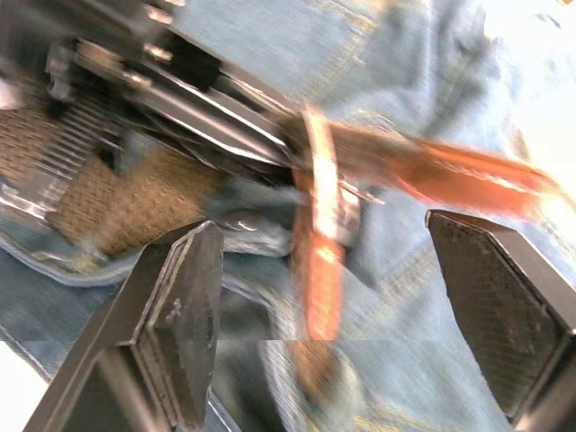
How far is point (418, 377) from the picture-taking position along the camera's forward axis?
0.17m

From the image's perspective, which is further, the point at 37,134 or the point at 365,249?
the point at 365,249

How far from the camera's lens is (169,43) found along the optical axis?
105 millimetres

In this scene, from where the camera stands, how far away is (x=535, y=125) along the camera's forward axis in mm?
278

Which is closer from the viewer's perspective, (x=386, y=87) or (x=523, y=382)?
(x=523, y=382)

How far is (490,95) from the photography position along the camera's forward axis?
0.25 meters

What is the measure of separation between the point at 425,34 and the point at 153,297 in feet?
0.85

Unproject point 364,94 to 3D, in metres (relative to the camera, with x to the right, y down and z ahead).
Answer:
(0.048, -0.075, 0.225)

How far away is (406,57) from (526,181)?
0.586 feet

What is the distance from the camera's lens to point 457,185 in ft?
0.32

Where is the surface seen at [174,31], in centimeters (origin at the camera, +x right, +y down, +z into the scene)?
(-3.5, -5.5, 10.7)

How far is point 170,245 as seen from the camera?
0.247ft

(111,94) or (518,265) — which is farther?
(111,94)

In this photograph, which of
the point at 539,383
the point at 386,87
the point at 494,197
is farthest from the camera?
the point at 386,87

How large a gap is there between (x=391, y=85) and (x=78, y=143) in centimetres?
18.8

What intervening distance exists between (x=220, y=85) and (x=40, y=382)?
123 mm

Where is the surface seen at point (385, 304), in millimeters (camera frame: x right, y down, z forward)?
(49, 46, 178)

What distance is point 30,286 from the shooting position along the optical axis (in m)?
0.13

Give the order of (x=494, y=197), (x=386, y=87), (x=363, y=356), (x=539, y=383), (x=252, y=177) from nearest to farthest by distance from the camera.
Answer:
1. (x=539, y=383)
2. (x=494, y=197)
3. (x=252, y=177)
4. (x=363, y=356)
5. (x=386, y=87)

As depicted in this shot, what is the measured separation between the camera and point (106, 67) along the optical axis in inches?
3.80

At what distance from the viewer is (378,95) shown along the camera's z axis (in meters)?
0.23

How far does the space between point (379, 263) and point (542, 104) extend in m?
0.23

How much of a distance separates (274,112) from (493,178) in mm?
70
